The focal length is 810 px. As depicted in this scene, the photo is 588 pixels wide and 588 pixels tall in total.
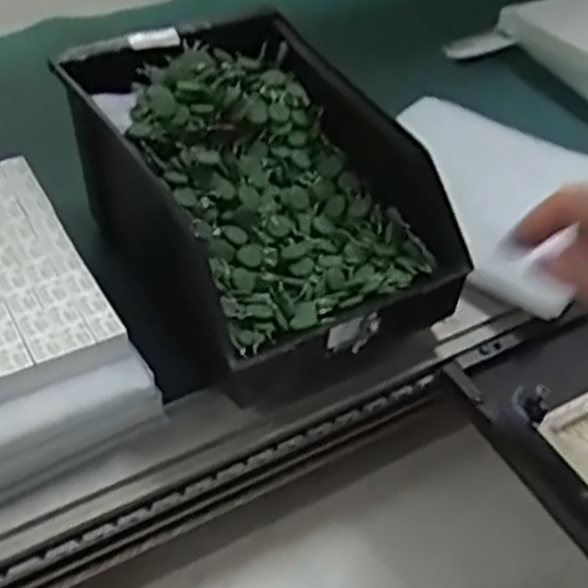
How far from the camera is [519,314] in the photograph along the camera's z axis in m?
0.509

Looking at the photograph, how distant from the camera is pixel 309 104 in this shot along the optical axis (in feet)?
1.650

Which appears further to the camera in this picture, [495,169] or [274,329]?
[495,169]

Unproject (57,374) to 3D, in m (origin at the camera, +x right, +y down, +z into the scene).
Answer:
(-0.114, 0.039, 0.386)

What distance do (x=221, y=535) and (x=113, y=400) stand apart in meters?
0.151

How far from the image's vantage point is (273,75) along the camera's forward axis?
511 millimetres

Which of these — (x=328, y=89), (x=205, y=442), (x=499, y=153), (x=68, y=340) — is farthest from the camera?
(x=499, y=153)

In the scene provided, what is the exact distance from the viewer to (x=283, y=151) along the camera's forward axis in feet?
1.630

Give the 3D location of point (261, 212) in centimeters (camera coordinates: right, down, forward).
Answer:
(-1.9, -4.8, 47.7)

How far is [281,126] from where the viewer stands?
49.5cm

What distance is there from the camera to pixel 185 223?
1.281ft

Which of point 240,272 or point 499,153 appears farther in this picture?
point 499,153

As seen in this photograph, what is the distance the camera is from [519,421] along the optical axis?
463mm

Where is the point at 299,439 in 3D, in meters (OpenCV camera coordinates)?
(0.003, 0.082, 0.453)

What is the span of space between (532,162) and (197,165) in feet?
0.906

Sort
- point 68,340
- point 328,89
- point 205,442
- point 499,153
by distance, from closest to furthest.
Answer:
point 68,340
point 205,442
point 328,89
point 499,153

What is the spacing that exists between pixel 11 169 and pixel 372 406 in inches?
10.17

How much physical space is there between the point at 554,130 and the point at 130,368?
48.6 cm

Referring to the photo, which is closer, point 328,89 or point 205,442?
point 205,442

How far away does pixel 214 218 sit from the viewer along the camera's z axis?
46.8cm

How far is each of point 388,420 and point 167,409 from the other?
14.0cm

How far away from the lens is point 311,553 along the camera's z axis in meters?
0.496
